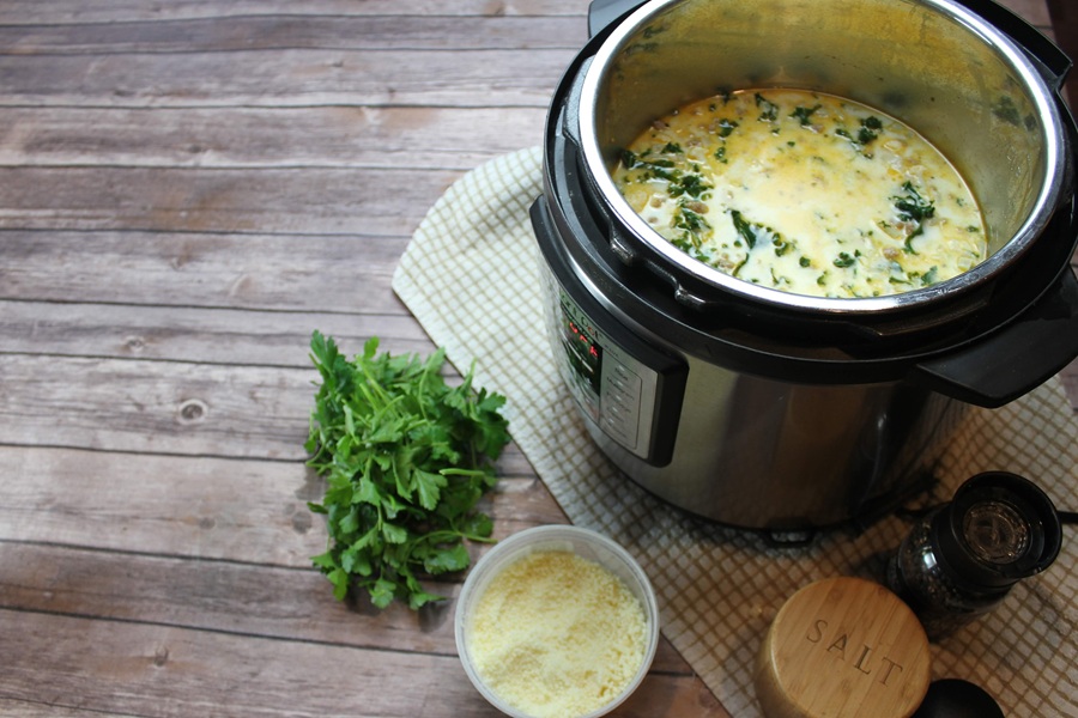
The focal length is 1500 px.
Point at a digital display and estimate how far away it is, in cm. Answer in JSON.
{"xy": [582, 351], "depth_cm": 88.9}
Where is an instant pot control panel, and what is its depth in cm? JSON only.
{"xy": [618, 378], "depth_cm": 87.0}
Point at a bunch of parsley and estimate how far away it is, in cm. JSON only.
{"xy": [399, 468], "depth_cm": 97.6}
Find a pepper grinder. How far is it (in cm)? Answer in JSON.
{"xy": [974, 551], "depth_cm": 87.9}
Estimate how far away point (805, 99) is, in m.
0.985
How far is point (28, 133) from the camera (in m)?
1.286
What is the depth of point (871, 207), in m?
0.907
